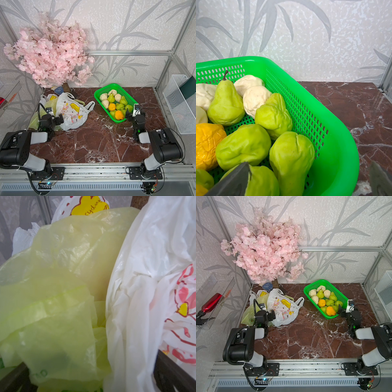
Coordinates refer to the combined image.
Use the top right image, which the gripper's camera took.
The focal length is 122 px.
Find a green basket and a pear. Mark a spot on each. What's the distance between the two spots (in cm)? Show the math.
Green basket: at (341, 139), depth ≈ 14.2 cm
Pear: at (290, 158), depth ≈ 14.8 cm
Offset in the image plane ≈ 6.4 cm
Depth offset = 14.8 - 14.2 = 0.6 cm
Total distance = √(offset in the image plane² + depth offset²) = √(6.4² + 0.6²) = 6.4 cm
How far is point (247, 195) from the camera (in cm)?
10.5
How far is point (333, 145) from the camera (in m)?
0.147
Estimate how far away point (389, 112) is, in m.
0.343
